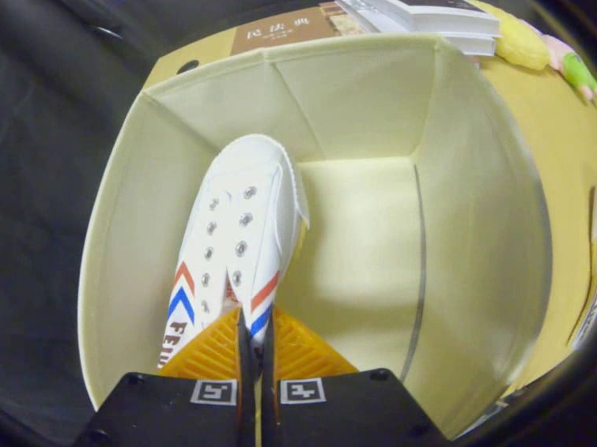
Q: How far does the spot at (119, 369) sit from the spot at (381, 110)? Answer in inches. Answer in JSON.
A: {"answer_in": 11.0}
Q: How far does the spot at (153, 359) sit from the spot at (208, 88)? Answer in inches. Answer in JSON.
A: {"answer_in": 9.1}
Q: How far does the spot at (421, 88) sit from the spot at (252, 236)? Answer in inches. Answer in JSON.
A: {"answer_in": 5.9}
